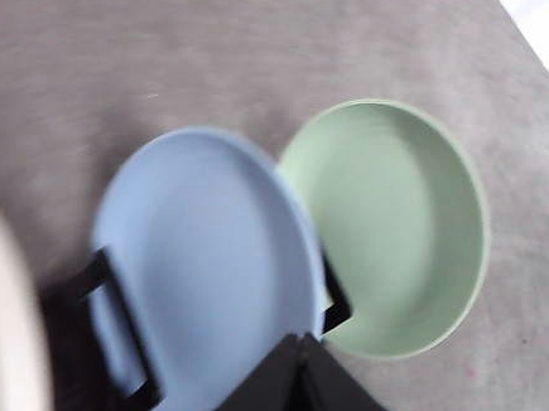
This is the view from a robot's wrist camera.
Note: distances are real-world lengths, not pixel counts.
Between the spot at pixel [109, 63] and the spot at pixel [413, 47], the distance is 41.2 cm.
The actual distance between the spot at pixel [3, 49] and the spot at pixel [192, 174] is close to 25.0 cm.
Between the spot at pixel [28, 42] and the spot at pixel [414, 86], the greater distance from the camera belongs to the spot at pixel [414, 86].
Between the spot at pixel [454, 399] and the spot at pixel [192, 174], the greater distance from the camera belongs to the spot at pixel [454, 399].
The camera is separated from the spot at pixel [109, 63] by 55.8 cm.
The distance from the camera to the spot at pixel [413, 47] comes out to 77.5 cm.
